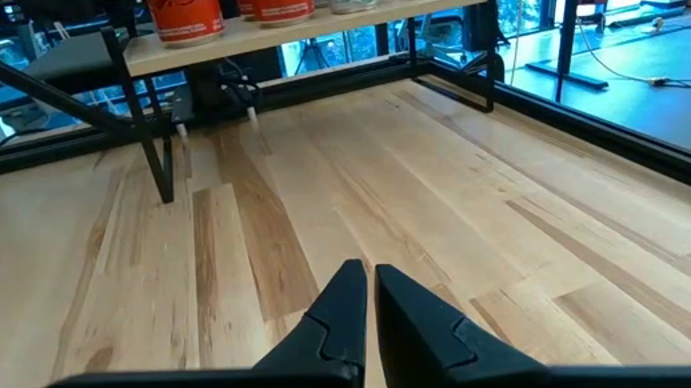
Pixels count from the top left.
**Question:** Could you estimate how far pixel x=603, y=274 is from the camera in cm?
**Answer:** 29.0

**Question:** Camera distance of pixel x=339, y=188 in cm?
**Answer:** 44.0

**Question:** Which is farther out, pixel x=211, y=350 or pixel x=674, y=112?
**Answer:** pixel x=674, y=112

